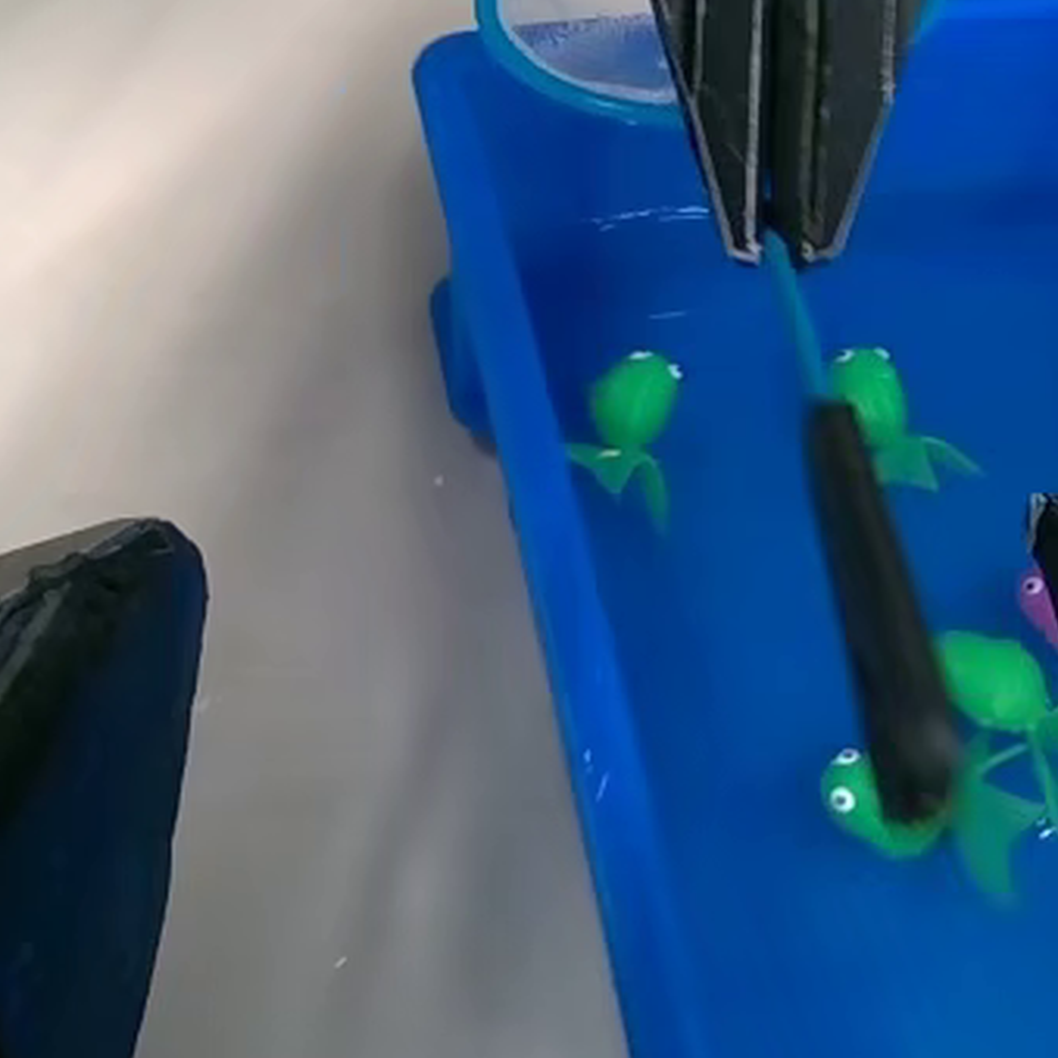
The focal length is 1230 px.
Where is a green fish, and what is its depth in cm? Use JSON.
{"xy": [631, 397], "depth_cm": 26.5}
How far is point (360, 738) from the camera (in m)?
0.246
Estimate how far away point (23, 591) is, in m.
0.074
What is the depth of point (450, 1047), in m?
0.218
